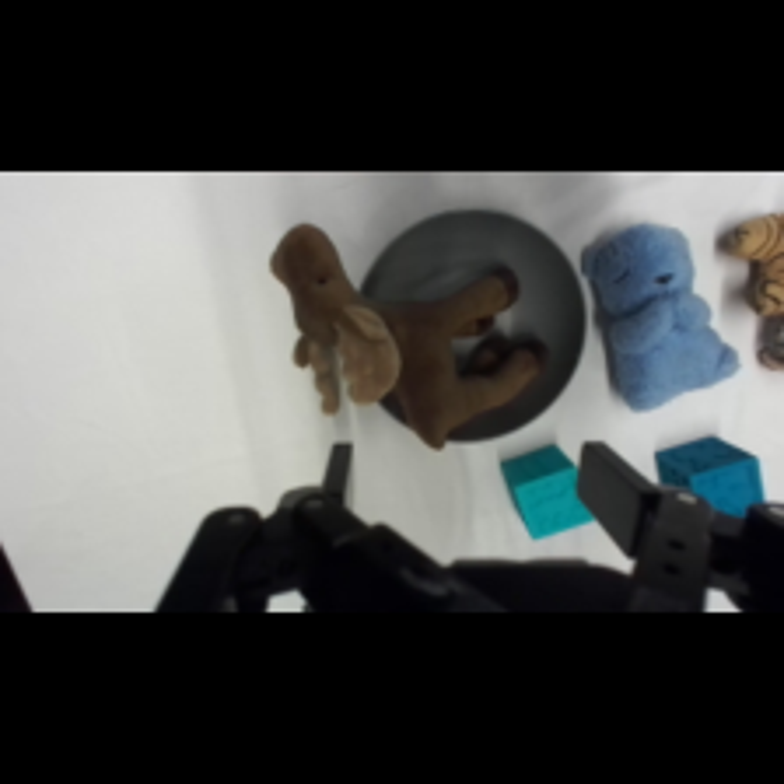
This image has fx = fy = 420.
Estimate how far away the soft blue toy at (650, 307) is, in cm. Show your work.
Physical size ≈ 12.8 cm
Edges: (622, 236), (684, 389)
Size in pixels = √((684 − 622)² + (389 − 236)²) = 165 px
Distance = focal length × physical size / size in pixels = 420 × 12.8 / 165 = 32.6 cm
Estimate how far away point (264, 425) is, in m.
0.400
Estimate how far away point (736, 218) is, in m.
0.344
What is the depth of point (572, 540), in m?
0.422
